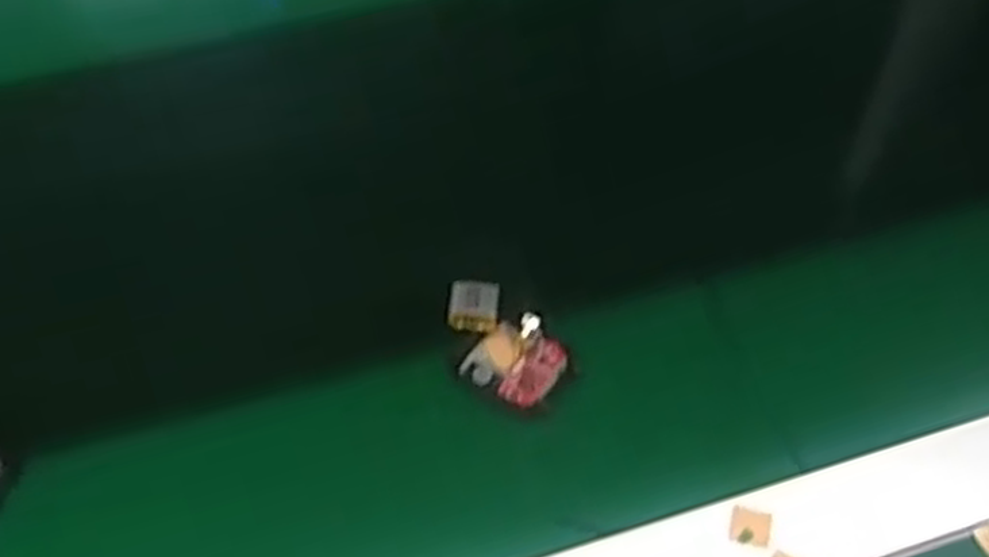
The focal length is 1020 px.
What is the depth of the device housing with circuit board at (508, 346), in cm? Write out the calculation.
Opposite edges: (449, 296), (564, 378)
Actual span ≈ 5.6 cm
Span in pixels = sqrt((564 - 449)^2 + (378 - 296)^2) = 141 px
Depth = focal length * actual span / span in pixels = 1020 * 5.6 / 141 = 40.5 cm
